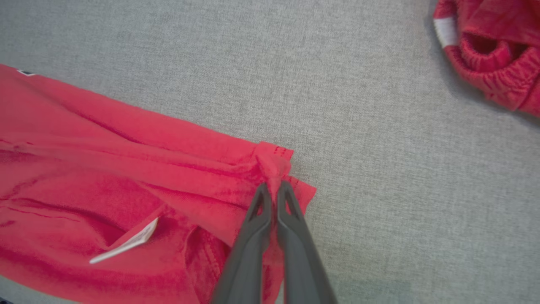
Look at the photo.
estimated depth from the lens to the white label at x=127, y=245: 11.7 centimeters.
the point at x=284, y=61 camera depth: 13.7 centimeters.
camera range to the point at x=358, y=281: 12.1 centimeters.
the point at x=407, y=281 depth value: 11.9 centimeters.
